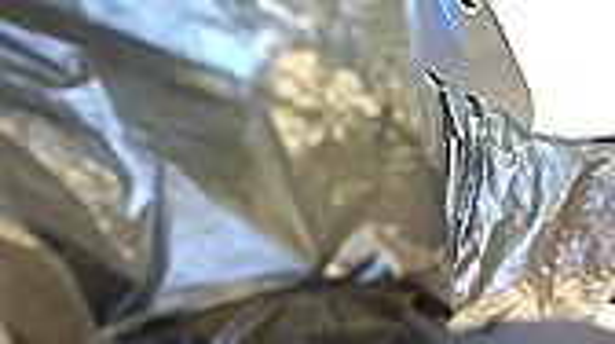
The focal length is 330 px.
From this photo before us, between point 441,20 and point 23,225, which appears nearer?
point 23,225

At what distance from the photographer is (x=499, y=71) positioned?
1.782 ft

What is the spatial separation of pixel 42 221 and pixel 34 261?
14 mm

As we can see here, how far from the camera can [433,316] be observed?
12.3 centimetres

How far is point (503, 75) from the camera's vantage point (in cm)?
54.2

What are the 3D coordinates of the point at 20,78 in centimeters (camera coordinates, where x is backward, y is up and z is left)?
(-9.6, 2.7, 8.3)

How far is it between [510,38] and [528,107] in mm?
128

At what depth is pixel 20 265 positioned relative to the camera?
3.81 inches

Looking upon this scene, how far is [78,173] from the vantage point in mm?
93

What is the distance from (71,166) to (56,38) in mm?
38

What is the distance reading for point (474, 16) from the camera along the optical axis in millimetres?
544

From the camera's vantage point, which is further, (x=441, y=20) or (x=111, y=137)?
(x=441, y=20)

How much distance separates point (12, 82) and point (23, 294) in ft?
0.209

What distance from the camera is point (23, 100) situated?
9.5cm

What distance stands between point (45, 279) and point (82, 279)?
0.046 ft

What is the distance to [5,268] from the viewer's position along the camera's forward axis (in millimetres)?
97

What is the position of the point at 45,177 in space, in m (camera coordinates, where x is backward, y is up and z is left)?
(-0.092, -0.001, 0.073)

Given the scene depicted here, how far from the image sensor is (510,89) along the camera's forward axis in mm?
534

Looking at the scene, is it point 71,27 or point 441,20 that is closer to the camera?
point 71,27

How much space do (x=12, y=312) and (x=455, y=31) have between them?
600mm

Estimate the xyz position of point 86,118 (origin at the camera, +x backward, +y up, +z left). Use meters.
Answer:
(-0.095, 0.015, 0.063)
